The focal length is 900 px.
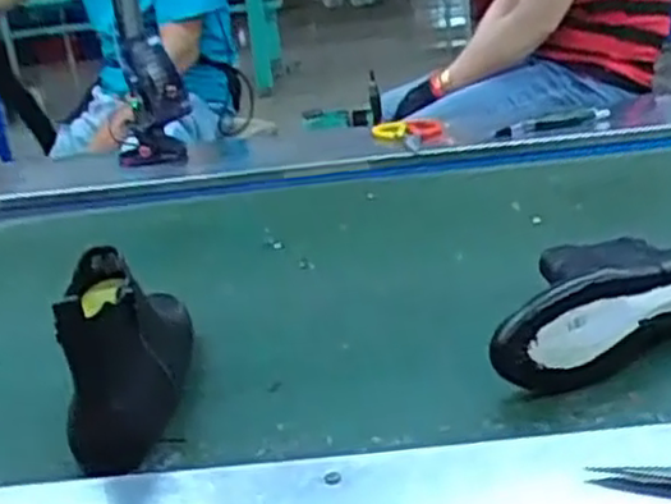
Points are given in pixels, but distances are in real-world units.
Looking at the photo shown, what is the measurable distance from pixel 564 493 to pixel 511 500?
0.036m

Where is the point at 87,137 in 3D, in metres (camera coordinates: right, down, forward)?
(-0.605, -0.279, 2.198)

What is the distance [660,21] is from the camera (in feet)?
5.237

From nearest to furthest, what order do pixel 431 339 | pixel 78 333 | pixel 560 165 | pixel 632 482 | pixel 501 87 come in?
pixel 632 482
pixel 78 333
pixel 431 339
pixel 560 165
pixel 501 87

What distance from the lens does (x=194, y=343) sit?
0.850 metres

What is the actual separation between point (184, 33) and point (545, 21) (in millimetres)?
836

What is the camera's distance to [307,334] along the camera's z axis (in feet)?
2.834

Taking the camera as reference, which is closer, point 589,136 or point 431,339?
point 431,339

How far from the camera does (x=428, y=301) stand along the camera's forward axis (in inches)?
36.60

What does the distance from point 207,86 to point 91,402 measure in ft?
4.752

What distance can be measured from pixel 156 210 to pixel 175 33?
81.1 cm

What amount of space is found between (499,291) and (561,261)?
0.094 meters

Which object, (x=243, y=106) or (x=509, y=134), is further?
(x=243, y=106)

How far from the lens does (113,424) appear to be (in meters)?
0.705

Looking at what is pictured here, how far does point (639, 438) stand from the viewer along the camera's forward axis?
61.0cm

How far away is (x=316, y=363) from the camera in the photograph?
2.649 ft

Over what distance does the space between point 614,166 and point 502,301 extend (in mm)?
469

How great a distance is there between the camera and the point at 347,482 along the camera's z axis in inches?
23.32

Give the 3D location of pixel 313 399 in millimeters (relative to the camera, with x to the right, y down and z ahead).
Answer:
(-19, 126, 767)

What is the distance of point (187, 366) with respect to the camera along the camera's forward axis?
80.0cm

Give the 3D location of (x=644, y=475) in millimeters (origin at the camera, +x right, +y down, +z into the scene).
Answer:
(192, 138, 557)

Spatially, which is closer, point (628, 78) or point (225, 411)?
point (225, 411)

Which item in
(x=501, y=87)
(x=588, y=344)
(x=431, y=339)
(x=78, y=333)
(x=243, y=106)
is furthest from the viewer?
(x=243, y=106)
